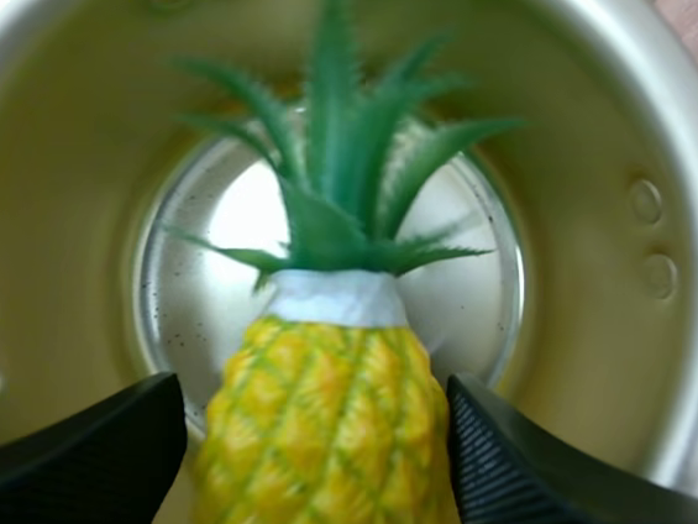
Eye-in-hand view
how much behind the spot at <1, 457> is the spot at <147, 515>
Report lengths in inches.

1.1

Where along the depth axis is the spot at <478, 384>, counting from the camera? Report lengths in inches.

4.2

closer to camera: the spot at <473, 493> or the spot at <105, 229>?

spot at <473, 493>

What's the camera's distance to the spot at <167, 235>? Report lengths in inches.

6.1

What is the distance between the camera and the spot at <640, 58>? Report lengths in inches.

3.1

